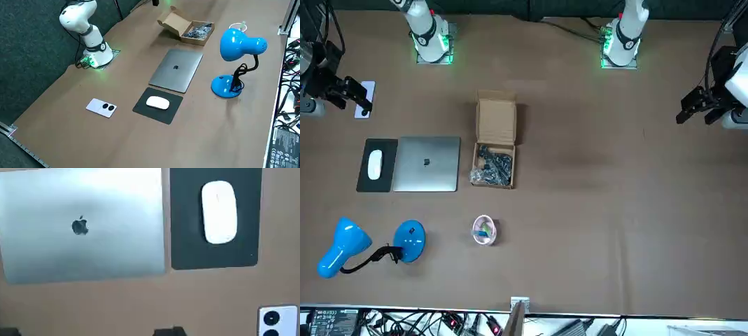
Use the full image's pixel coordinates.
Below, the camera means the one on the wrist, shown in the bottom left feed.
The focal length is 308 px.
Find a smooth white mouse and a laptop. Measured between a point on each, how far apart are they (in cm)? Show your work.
Smooth white mouse: pixel (219, 211), depth ≈ 53.8 cm
Laptop: pixel (79, 223), depth ≈ 56.6 cm
Offset in the image plane ≈ 24.8 cm
Depth offset = 56.6 − 53.8 = 2.8 cm
Straight-line distance = √(offset in the image plane² + depth offset²) = √(24.8² + 2.8²) = 25.0 cm
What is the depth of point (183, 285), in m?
0.592
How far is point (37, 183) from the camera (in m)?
0.552
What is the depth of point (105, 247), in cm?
57.5
